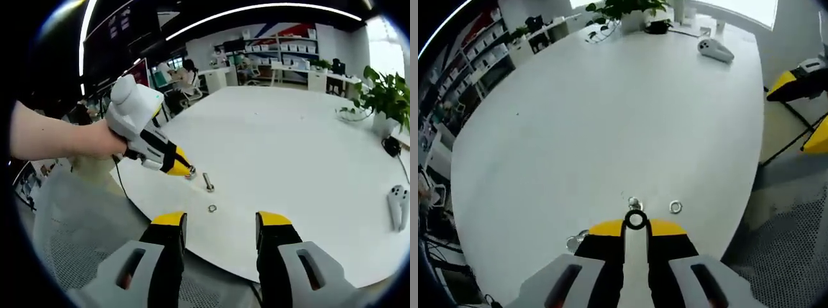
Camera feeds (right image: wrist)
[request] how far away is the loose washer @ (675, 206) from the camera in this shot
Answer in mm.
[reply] 204 millimetres
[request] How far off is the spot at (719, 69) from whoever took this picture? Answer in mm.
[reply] 357 millimetres
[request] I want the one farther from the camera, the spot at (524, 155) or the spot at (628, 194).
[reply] the spot at (524, 155)
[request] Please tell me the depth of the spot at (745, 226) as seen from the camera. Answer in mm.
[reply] 163 millimetres
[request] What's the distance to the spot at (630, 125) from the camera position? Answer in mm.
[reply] 288 millimetres
